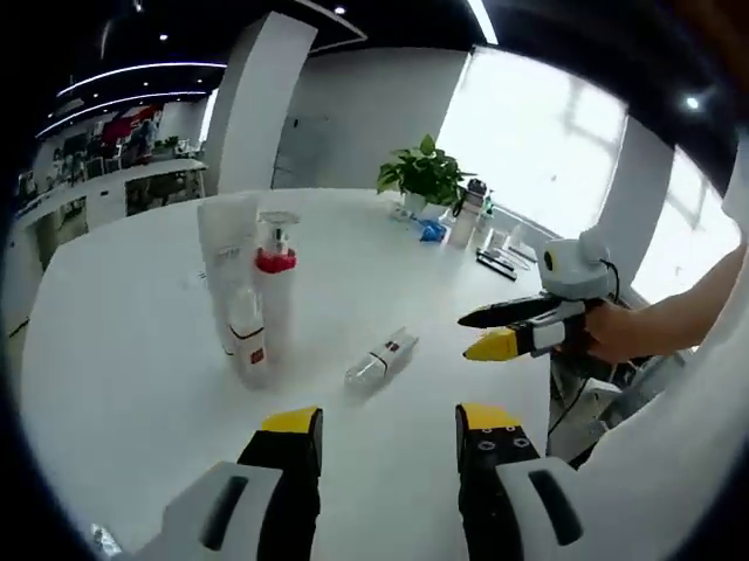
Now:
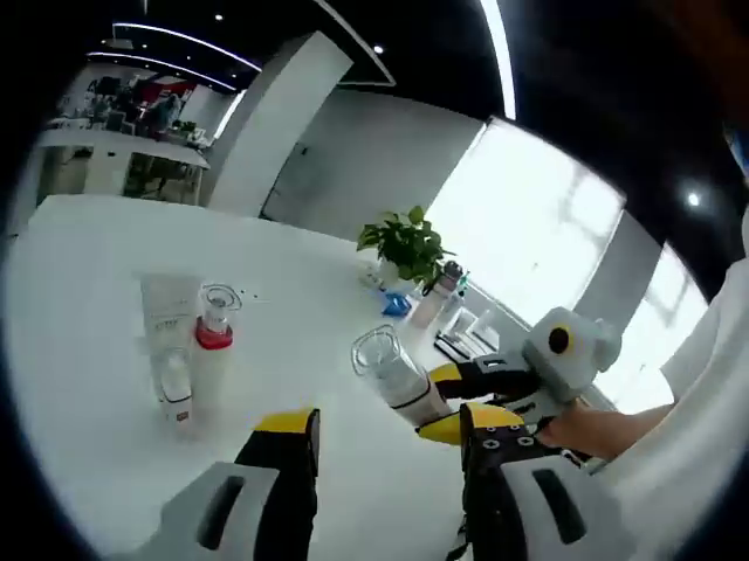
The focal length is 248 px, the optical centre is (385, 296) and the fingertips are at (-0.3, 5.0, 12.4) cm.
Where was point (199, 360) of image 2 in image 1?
[265, 291]
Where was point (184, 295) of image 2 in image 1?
[242, 219]
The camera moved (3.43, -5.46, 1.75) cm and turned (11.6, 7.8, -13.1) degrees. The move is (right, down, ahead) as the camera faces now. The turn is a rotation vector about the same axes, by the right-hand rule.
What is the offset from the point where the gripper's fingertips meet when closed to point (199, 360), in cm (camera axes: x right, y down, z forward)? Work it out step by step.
Same point in image 1: (265, 291)
Lens distortion: too large to triangulate
Depth ≈ 18.0 cm
Right of the camera ≈ -17.6 cm
Down from the camera ≈ 6.1 cm
Offset = (right, down, depth) - fingertips = (-17.6, 6.1, 18.0) - (-0.3, 5.0, 12.4) = (-17.3, 1.1, 5.6) cm
Between the fingers? no
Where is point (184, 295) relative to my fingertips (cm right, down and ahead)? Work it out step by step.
Same point in image 1: (242, 219)
Lens distortion: too large to triangulate
Depth ≈ 14.9 cm
Right of the camera ≈ -16.0 cm
Down from the camera ≈ -0.1 cm
Offset = (right, down, depth) - fingertips = (-16.0, -0.1, 14.9) - (-0.3, 5.0, 12.4) = (-15.7, -5.1, 2.5) cm
Between the fingers? no
